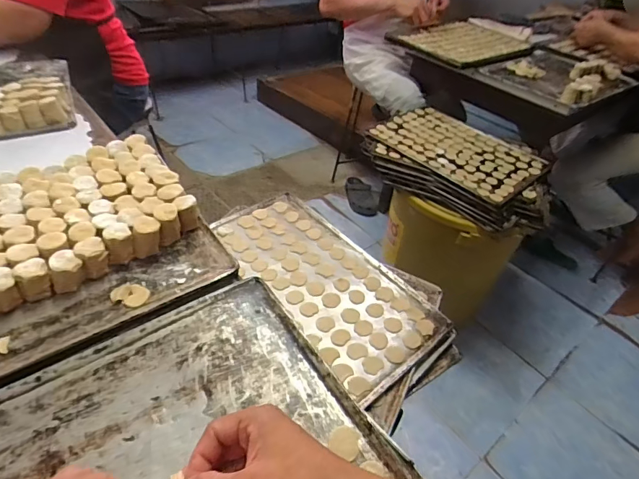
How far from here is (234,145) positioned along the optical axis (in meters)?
2.488

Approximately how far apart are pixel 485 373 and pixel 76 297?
53.02 inches

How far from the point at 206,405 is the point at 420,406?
1.077 meters

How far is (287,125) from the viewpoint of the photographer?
8.491 feet

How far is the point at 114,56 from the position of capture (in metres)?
1.247

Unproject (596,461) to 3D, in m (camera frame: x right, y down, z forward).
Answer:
(0.818, 0.655, 1.212)

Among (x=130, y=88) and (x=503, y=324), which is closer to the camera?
(x=130, y=88)

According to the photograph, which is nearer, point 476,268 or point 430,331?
point 430,331

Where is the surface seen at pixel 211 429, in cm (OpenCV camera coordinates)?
(-8.5, 15.0, 32.4)

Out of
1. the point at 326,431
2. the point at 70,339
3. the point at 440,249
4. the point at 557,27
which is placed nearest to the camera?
the point at 326,431

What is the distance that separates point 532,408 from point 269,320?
1251 mm

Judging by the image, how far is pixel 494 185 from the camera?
1.103 m

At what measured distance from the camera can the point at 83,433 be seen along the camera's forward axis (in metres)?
0.373

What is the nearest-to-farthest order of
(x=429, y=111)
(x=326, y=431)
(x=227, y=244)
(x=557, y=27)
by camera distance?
(x=326, y=431)
(x=227, y=244)
(x=429, y=111)
(x=557, y=27)

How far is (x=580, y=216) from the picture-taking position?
6.214 ft

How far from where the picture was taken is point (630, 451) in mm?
1264

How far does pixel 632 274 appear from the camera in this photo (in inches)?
72.85

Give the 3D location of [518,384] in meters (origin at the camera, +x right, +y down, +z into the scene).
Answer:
(0.681, 0.495, 1.405)

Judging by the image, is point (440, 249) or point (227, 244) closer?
point (227, 244)

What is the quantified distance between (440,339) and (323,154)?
189.1cm

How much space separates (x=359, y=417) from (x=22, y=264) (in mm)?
406

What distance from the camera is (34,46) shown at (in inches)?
40.96

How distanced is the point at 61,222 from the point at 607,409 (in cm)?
164.6
